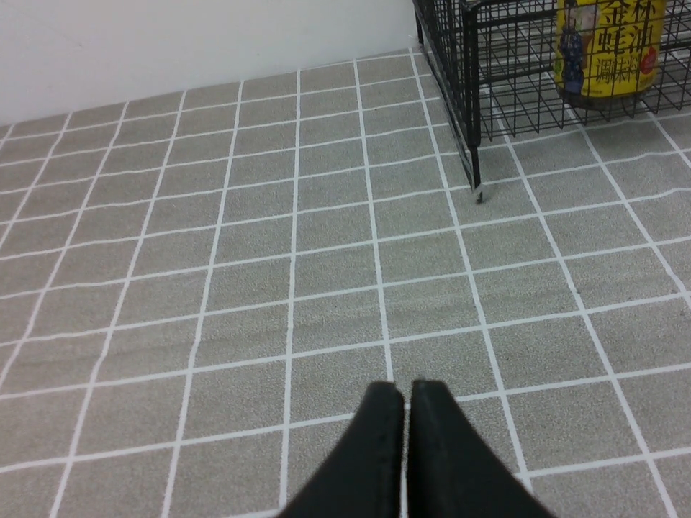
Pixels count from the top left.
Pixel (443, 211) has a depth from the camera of 40.4 centimeters.
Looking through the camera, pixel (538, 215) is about 38.6 centimeters away.
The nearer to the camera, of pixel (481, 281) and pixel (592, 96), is pixel (481, 281).
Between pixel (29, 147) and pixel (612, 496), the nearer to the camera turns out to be pixel (612, 496).
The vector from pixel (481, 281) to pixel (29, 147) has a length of 40.3 centimeters.
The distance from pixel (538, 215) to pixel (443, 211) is 5.8 centimeters.
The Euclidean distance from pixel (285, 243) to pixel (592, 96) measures 22.4 centimeters.
